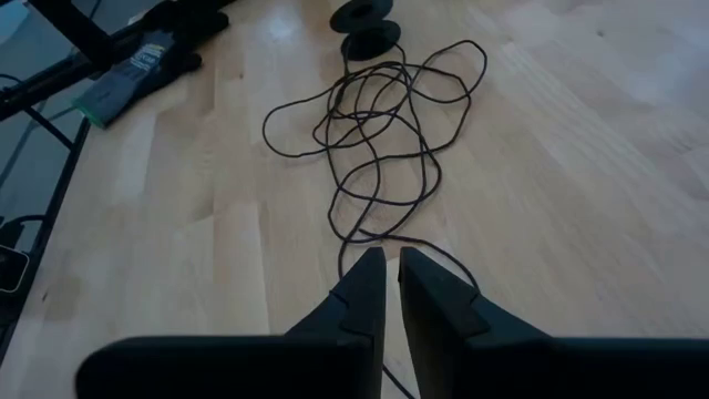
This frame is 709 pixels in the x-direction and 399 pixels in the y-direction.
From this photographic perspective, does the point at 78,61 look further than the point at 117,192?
Yes

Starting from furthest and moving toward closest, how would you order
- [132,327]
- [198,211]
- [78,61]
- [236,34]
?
[78,61]
[236,34]
[198,211]
[132,327]

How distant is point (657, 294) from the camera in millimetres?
178

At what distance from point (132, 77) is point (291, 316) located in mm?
456

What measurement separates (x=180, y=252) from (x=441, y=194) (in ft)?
0.723

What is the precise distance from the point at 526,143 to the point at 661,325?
0.132 metres

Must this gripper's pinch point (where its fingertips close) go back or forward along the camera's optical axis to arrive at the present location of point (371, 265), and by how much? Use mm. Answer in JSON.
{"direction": "back", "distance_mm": 20}

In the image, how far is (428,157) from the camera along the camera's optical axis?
27.4 cm

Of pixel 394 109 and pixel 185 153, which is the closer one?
pixel 394 109

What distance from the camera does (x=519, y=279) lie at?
0.203 m

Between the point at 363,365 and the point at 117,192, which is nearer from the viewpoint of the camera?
the point at 363,365

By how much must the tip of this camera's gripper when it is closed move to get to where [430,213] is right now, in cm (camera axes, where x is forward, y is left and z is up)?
(13.7, -3.9, 1.0)

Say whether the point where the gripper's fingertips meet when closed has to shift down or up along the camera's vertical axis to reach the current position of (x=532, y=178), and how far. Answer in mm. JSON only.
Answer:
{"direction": "up", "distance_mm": 33}

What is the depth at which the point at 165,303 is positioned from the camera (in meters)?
0.277

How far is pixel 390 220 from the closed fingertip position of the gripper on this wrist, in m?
0.145

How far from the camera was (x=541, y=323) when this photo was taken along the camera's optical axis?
0.187 meters

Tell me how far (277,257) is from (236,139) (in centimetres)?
16.1

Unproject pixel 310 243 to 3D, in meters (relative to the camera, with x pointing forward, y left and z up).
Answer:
(0.264, 0.035, -0.031)

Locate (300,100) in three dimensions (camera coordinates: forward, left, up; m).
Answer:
(0.370, 0.059, 0.104)

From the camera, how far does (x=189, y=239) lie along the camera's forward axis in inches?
12.11

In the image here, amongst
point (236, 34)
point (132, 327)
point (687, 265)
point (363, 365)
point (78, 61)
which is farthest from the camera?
point (78, 61)

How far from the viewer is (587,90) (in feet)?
0.857

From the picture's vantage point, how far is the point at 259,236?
284 millimetres

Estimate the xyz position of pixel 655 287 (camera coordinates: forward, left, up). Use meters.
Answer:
(0.180, -0.150, -0.044)

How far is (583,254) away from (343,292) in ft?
0.590

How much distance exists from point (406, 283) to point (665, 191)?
0.199m

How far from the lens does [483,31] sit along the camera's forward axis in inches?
13.31
